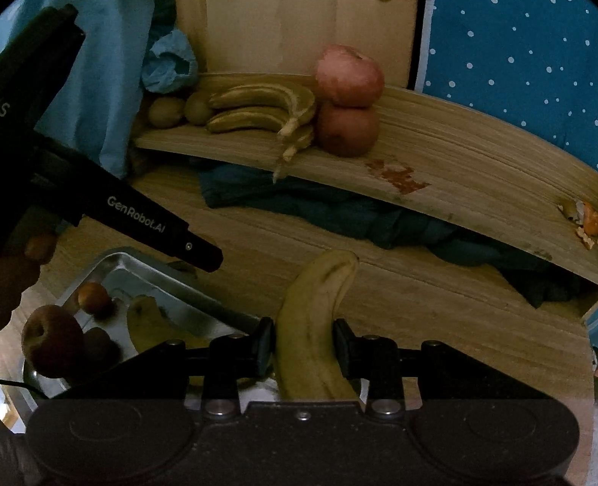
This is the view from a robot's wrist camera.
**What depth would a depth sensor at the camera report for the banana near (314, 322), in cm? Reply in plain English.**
It's about 12.7 centimetres away.

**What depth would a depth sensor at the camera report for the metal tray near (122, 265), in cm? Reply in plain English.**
It's about 25.9 centimetres away.

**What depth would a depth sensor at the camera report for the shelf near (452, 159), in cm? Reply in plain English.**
It's about 27.5 centimetres away.

